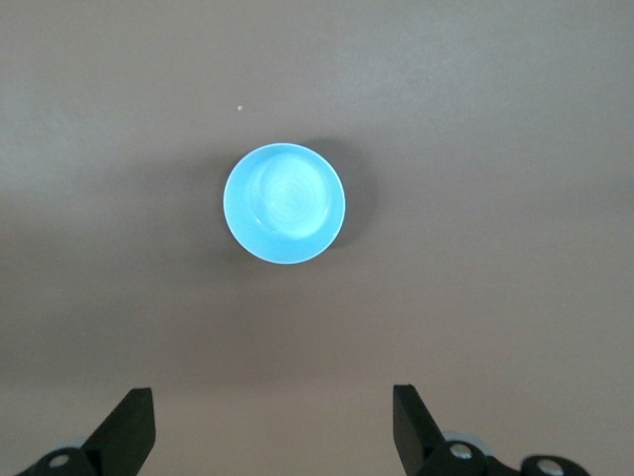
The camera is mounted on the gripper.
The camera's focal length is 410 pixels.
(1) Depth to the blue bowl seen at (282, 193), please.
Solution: I'd estimate 43.2 cm.
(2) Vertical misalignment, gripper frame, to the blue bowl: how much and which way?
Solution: The blue bowl is 8.3 cm up.
